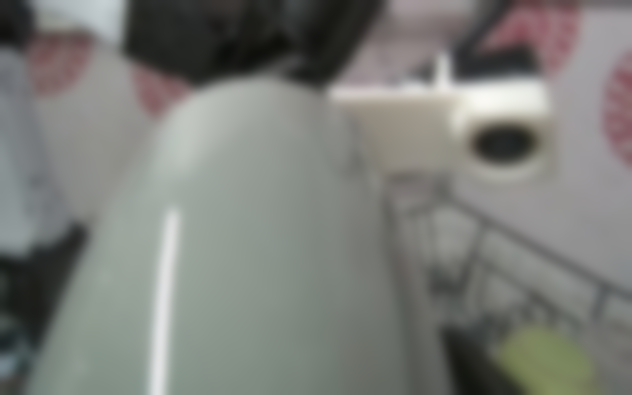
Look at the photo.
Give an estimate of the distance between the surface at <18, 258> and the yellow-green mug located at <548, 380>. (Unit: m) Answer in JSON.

{"answer_m": 0.487}

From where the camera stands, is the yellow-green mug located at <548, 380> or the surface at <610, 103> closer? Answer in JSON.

{"answer": "yellow-green mug located at <548, 380>"}

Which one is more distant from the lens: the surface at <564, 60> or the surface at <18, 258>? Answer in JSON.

{"answer": "surface at <564, 60>"}

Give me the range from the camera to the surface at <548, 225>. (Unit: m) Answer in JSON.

{"answer_m": 0.725}

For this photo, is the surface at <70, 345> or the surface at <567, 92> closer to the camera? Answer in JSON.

{"answer": "surface at <70, 345>"}

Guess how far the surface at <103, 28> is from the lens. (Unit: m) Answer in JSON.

{"answer_m": 0.219}

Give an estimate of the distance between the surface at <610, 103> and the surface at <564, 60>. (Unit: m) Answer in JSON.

{"answer_m": 0.098}

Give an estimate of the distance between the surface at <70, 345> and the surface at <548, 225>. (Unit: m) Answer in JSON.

{"answer_m": 0.804}

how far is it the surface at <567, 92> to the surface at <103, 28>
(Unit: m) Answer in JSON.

{"answer_m": 0.712}

